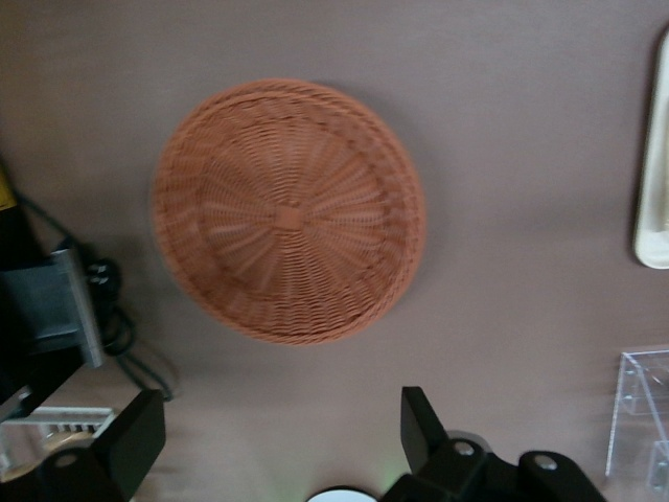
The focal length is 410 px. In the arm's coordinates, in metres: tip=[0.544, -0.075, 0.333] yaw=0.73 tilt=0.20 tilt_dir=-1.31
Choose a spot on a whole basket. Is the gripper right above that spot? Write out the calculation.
Whole basket: pixel (287, 209)
Going straight down, the gripper lands at: (350, 207)
Gap right in the picture ≈ -0.072 m
Gap up in the picture ≈ -0.003 m
Picture right, in the arm's axes = (cos(yaw), sin(yaw)) = (cos(0.73), sin(0.73)) = (0.745, 0.667)
Picture up, in the arm's axes = (-sin(yaw), cos(yaw)) = (-0.667, 0.745)
Move = gap right × picture right + gap up × picture up = -0.072 × (0.745, 0.667) + (-0.003) × (-0.667, 0.745) = (-0.052, -0.050) m
Goal = tip + move = (0.544, -0.075) + (-0.052, -0.050) = (0.492, -0.125) m
Distance to move = √((-0.052)² + (-0.050)²) = 0.072 m
Lined up (within 0.02 m)? 0.072 ≥ 0.02, so no
